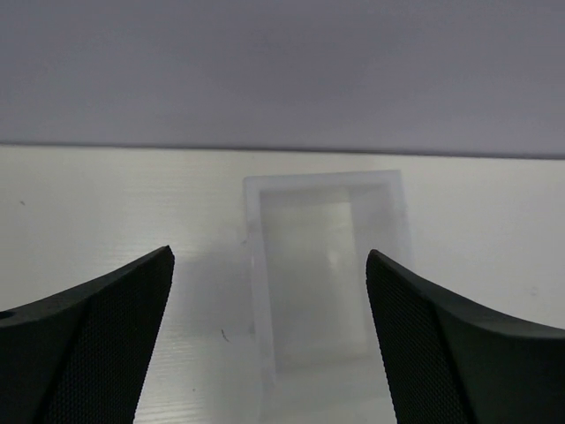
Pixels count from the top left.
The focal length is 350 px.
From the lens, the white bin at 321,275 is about 31 centimeters away.
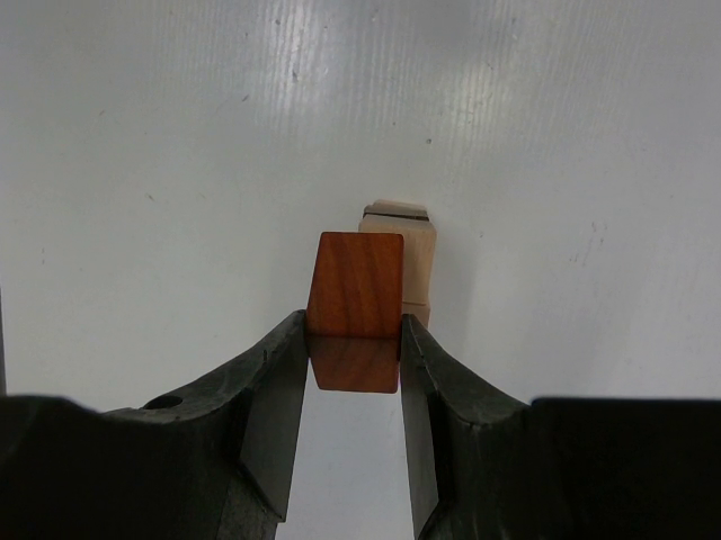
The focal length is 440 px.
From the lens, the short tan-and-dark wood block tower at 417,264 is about 17 centimeters away.
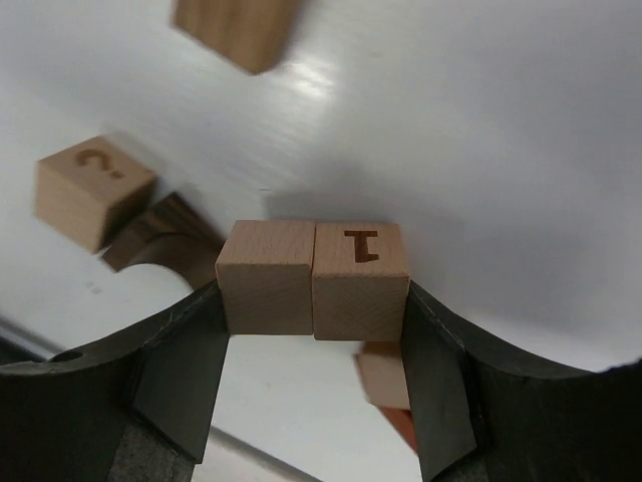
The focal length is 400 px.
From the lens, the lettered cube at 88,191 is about 14 centimeters away.
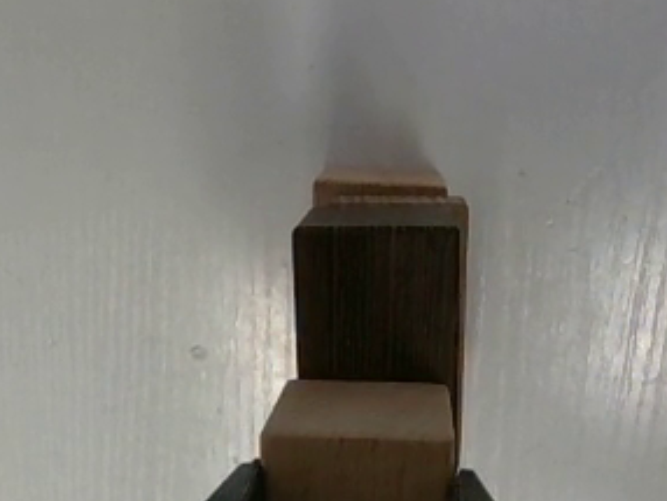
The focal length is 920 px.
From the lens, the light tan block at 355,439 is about 14 centimeters away.
